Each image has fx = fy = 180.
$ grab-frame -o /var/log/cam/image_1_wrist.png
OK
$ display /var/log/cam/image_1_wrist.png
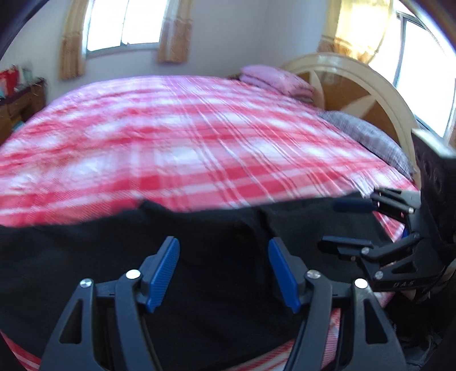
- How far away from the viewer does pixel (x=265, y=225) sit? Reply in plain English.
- Its depth is about 0.180 m.
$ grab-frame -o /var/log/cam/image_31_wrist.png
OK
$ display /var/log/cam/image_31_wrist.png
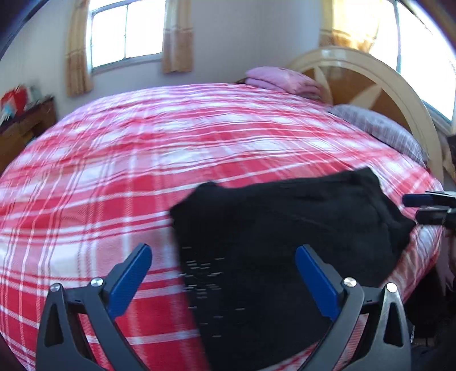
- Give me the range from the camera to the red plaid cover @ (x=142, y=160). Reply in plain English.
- The red plaid cover @ (x=142, y=160) sits about 0.261 m away.
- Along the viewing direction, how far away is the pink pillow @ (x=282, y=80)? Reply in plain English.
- The depth is 0.993 m.
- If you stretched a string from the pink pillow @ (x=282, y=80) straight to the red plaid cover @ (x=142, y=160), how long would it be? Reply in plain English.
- Somewhere around 1.189 m.
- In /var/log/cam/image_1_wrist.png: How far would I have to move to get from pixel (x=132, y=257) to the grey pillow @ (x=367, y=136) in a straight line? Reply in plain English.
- Roughly 0.993 m in a straight line.
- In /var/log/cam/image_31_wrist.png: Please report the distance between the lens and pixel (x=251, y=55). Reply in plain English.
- Close to 1.761 m.
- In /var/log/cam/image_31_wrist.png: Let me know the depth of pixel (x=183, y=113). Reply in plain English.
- 0.470 m from the camera.
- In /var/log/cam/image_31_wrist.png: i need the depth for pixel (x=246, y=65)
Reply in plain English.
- I'd estimate 1.846 m.
